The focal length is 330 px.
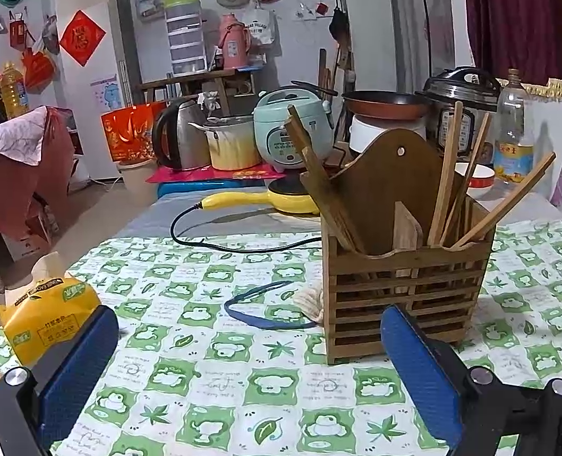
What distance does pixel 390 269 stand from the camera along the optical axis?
0.242 m

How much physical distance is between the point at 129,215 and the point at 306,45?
1.677 meters

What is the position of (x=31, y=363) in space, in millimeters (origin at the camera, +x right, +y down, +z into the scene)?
(-247, 142, 238)

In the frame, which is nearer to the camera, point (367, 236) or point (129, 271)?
point (367, 236)

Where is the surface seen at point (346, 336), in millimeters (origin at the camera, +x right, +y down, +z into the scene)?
(59, 95, 272)

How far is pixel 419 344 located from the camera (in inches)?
3.47

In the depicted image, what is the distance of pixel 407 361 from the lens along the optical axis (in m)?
0.094

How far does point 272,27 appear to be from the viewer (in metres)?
1.979

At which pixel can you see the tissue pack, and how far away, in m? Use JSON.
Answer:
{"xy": [53, 306], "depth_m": 0.267}

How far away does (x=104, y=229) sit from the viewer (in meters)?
1.646

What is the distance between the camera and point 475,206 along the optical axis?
0.829 ft

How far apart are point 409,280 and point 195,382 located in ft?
0.673

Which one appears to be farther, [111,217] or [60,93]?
[60,93]

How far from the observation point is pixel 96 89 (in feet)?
6.456

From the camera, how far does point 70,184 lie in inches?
87.87

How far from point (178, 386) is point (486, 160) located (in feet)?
2.976

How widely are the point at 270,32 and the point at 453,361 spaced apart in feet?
7.756

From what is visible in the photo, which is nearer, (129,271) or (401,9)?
(129,271)
